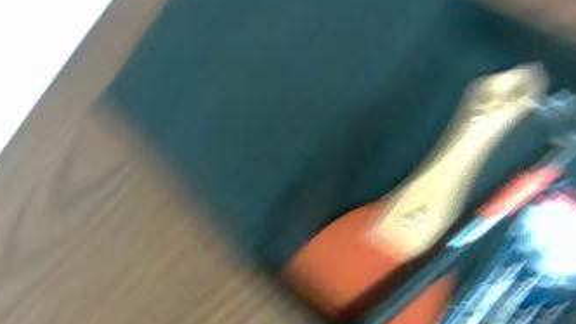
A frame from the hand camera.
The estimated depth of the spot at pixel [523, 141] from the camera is 36.0 centimeters.
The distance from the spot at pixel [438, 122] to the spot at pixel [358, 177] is 6.1 centimeters.
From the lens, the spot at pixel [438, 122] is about 38.6 centimeters away.
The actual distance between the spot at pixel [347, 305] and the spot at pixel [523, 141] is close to 14.5 centimeters.
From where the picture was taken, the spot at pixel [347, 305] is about 37.1 centimeters away.
